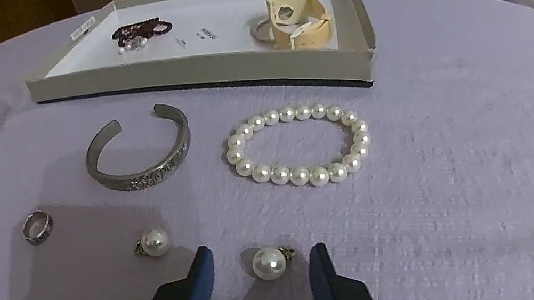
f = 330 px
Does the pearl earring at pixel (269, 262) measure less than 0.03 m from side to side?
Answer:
yes
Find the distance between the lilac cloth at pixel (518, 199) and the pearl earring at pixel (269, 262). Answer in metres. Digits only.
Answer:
0.136
